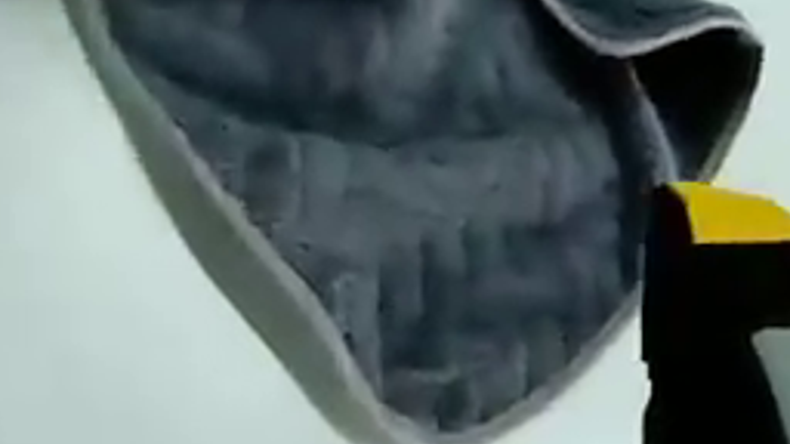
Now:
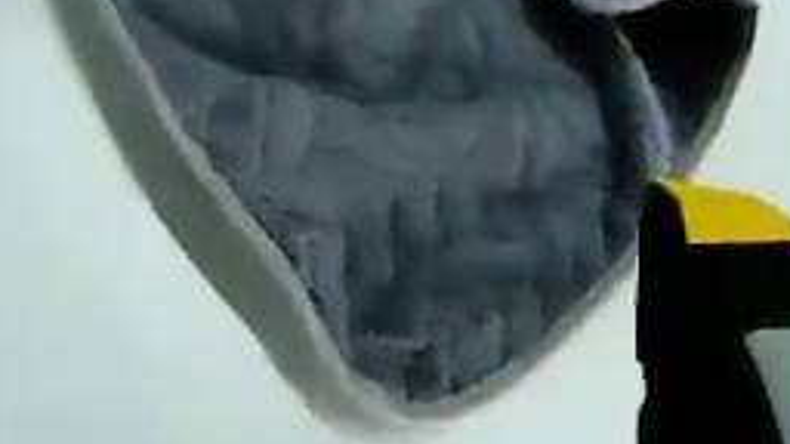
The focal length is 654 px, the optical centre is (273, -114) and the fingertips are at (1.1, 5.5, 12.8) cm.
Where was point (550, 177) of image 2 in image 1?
[569, 211]
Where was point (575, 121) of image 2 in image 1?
[591, 157]
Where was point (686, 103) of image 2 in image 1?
[692, 141]
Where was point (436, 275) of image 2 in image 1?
[464, 310]
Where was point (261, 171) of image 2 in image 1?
[297, 221]
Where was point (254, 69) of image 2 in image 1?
[288, 123]
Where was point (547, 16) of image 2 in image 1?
[562, 57]
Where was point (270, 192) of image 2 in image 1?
[306, 240]
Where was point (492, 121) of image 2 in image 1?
[513, 159]
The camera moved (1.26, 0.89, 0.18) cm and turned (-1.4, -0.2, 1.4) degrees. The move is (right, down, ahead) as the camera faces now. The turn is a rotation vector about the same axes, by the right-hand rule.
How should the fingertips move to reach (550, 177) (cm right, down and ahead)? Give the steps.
Same point in image 1: (569, 211)
Lens distortion: too large to triangulate
Depth by eye ≈ 18.7 cm
Right of the camera ≈ 9.2 cm
Down from the camera ≈ 9.6 cm
Offset = (right, down, depth) − fingertips = (9.2, 9.6, 18.7) − (1.1, 5.5, 12.8) = (8.1, 4.1, 5.9) cm
Between the fingers? no
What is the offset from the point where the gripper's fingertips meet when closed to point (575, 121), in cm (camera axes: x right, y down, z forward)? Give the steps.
Same point in image 1: (591, 157)
Lens distortion: too large to triangulate
Depth by eye ≈ 20.7 cm
Right of the camera ≈ 10.9 cm
Down from the camera ≈ 8.5 cm
Offset = (right, down, depth) − fingertips = (10.9, 8.5, 20.7) − (1.1, 5.5, 12.8) = (9.8, 3.0, 7.9) cm
Between the fingers? no
